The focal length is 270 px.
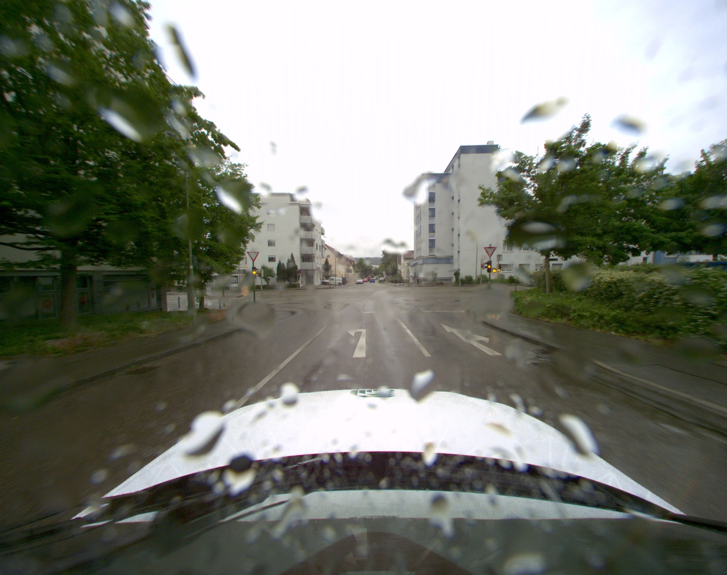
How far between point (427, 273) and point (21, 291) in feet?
151

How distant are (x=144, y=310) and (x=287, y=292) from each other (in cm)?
2228

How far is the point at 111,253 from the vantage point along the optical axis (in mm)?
7784

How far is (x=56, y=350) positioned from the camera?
5938 millimetres

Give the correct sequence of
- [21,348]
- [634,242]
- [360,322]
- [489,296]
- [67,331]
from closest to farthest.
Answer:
1. [21,348]
2. [67,331]
3. [360,322]
4. [634,242]
5. [489,296]

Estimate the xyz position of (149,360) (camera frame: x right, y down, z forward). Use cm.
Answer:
(-478, 160, 593)

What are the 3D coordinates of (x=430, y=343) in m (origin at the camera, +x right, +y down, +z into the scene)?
(1.58, 1.45, 6.98)

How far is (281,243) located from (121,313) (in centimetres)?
3657

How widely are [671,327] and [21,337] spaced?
14962 millimetres

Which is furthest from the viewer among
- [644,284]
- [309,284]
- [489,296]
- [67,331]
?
[309,284]

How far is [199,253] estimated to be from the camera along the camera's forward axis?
43.8 ft

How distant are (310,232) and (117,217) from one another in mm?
42039

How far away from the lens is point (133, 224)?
26.0 ft

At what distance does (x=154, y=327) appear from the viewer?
29.2 feet

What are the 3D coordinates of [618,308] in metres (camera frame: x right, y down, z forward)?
(7.46, 0.65, 8.14)

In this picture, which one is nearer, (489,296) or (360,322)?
(360,322)

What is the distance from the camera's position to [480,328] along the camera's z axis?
30.6 feet

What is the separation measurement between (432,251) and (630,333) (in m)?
43.9

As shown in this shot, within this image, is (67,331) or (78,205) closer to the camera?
(78,205)

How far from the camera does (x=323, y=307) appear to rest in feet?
64.3

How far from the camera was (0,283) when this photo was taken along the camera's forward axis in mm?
9641

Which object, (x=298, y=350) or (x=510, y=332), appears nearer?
(x=298, y=350)

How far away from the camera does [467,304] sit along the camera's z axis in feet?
66.1
